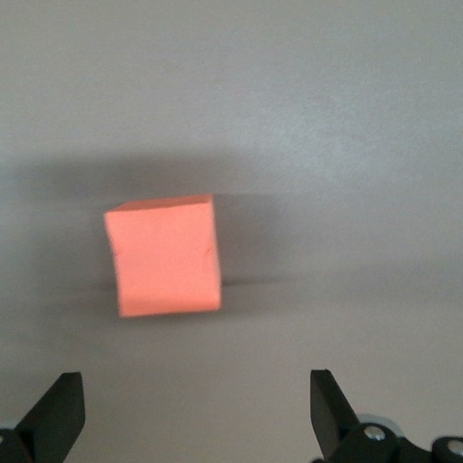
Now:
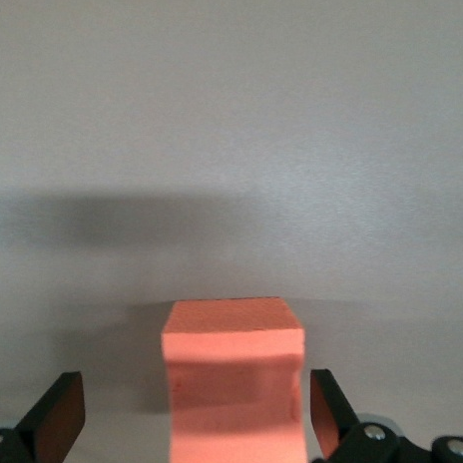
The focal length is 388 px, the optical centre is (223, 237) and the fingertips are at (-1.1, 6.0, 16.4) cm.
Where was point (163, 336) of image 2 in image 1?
[106, 215]
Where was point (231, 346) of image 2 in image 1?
[157, 218]
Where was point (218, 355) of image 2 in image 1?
[147, 227]
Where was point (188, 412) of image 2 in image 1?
[130, 271]
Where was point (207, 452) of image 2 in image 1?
[146, 299]
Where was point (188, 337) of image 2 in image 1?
[125, 214]
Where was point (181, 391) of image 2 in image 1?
[124, 256]
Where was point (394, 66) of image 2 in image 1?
out of view
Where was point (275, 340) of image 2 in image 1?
[190, 212]
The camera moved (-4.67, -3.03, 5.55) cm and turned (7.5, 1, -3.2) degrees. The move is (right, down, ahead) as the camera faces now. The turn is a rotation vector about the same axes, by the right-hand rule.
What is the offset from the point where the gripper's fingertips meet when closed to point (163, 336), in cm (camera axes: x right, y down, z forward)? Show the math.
Match in image 1: (106, 215)
Lens distortion: small
Without the rotation = (106, 215) rotated by (-7.5, -1, 3.2) degrees = (99, 259)
Shift in y = 259 - 336 = -77 px
Pixels from centre = 259 - 237 = 22 px
Depth = (focal length * move down - pixels from centre * move ahead) / shift = (388 * (-3.03) - 22 * 5.55) / (-77) = (-1175.64 - 122.1) / (-77) = -1297.74 / (-77) = 16.9 cm
Right of the camera = (x - centre x) * depth / focal length = (163 - 223) * 16.9 / 388 = -2.6 cm
Down from the camera = (y - centre y) * depth / focal length = (336 - 237) * 16.9 / 388 = 4.3 cm
From the fingertips = (right, down, depth) - fingertips = (-2.6, 4.3, 16.9) - (-1.1, 6.0, 16.4) = (-1.5, -1.7, 0.5) cm
Would the fingertips close on that exact spot? maybe
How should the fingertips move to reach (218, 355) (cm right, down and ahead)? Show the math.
Match in image 1: (147, 227)
Lens distortion: small
Without the rotation = (147, 227) rotated by (-7.5, -1, 3.2) degrees = (139, 274)
Shift in y = 274 - 355 = -81 px
Pixels from centre = 274 - 237 = 37 px
Depth = (focal length * move down - pixels from centre * move ahead) / shift = (388 * (-3.03) - 37 * 5.55) / (-81) = (-1175.64 - 205.35) / (-81) = -1380.99 / (-81) = 17.0 cm
Right of the camera = (x - centre x) * depth / focal length = (218 - 223) * 17.0 / 388 = -0.2 cm
Down from the camera = (y - centre y) * depth / focal length = (355 - 237) * 17.0 / 388 = 5.2 cm
From the fingertips = (right, down, depth) - fingertips = (-0.2, 5.2, 17.0) - (-1.1, 6.0, 16.4) = (0.9, -0.8, 0.6) cm
Would the fingertips close on that exact spot? maybe
